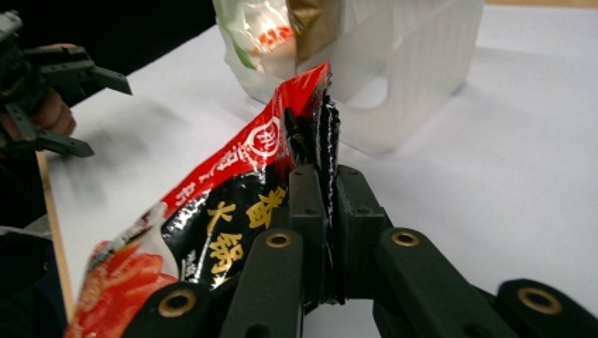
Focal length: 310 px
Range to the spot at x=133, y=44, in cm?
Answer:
approximately 108.9 centimetres
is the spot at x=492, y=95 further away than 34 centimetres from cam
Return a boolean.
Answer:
false
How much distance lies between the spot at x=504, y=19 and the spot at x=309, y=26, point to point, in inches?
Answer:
approximately 9.3 inches
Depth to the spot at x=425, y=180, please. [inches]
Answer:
approximately 8.4 inches
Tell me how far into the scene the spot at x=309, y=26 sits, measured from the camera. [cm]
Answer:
approximately 24.2 centimetres
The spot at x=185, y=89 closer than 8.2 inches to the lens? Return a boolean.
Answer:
false
